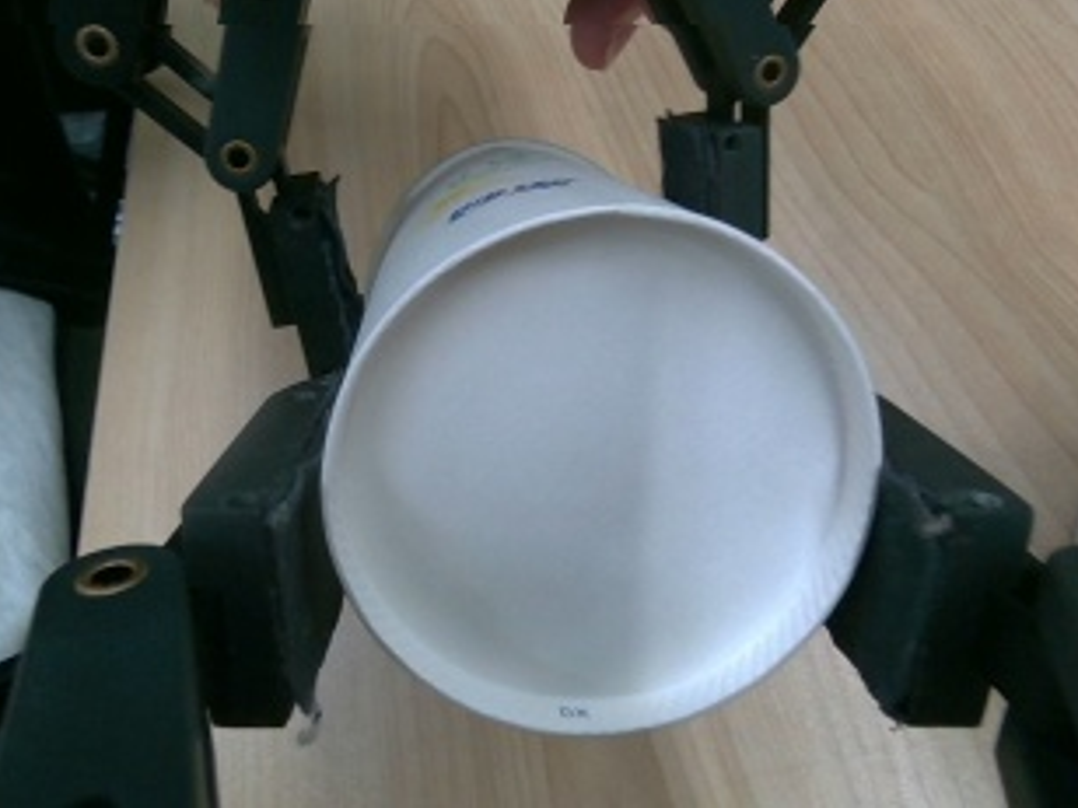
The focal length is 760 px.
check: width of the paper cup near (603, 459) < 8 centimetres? Yes.
